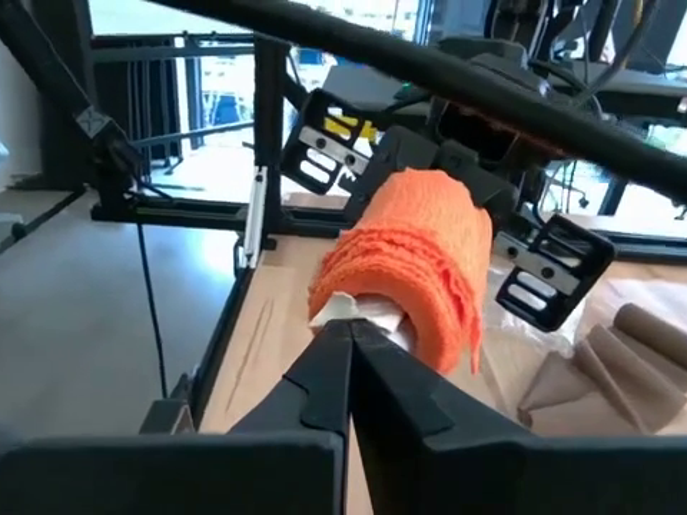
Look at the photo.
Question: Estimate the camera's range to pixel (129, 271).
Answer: approx. 189.0 centimeters

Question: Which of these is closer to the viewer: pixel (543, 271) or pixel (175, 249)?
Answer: pixel (543, 271)

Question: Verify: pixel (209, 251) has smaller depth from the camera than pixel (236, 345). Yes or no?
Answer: no

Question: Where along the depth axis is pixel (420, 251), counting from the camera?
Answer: approx. 13.2 centimeters

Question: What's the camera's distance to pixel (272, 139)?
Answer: approx. 63.6 centimeters

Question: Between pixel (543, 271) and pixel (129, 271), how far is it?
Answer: approx. 192.9 centimeters

